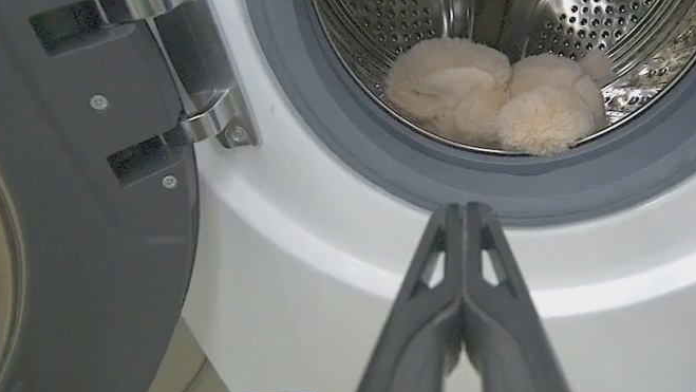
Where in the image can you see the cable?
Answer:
not in this picture
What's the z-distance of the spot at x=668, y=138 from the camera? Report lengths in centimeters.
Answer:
33.4
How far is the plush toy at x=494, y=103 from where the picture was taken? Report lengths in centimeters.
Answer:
46.1
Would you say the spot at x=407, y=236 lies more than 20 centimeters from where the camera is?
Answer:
yes
